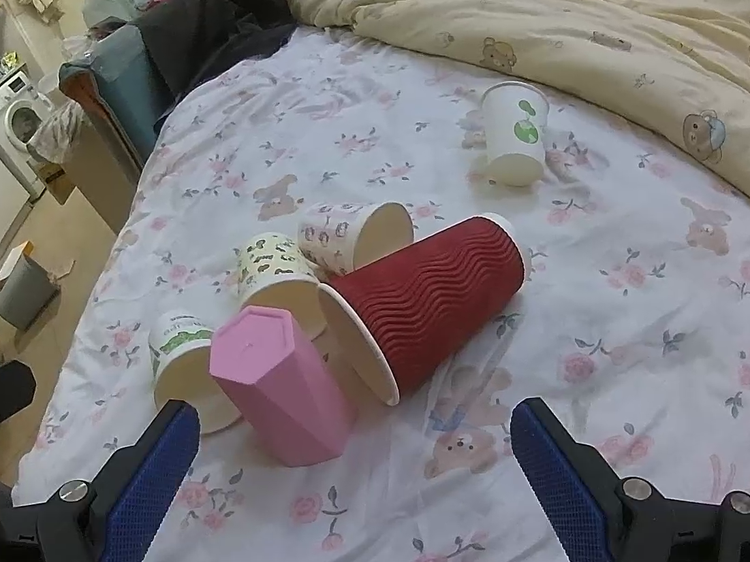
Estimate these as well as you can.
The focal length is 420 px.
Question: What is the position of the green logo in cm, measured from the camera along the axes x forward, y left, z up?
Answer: [33.2, -15.4, 13.9]

